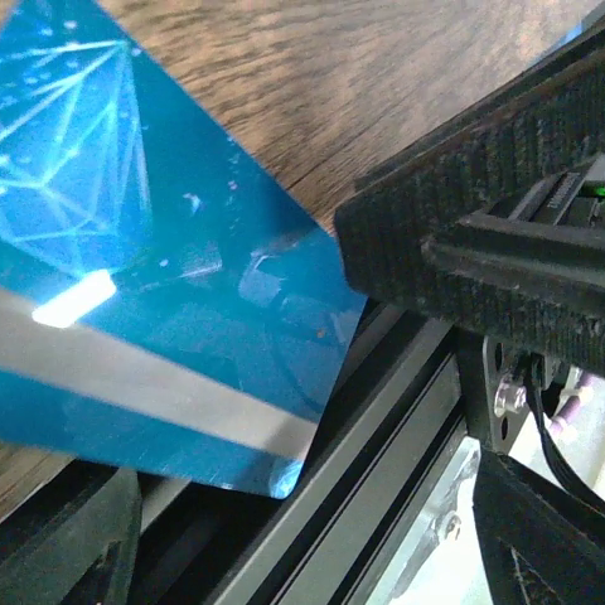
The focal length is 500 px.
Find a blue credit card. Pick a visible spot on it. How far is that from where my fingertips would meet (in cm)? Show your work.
Where the fingertips would meet: at (307, 486), depth ≈ 9.5 cm
Blue credit card: at (117, 296), depth ≈ 7.0 cm
Forward = object depth - fingertip depth = 7.0 - 9.5 = -2.5 cm
Right of the fingertips ≈ -2.7 cm
Down from the fingertips ≈ -3.6 cm
Straight-line distance = √(forward² + right² + down²) = √((-2.5)² + (-2.7)² + (-3.6)²) = 5.1 cm
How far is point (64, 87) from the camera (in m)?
0.060
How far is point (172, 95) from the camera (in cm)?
7.1
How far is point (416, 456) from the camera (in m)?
0.152
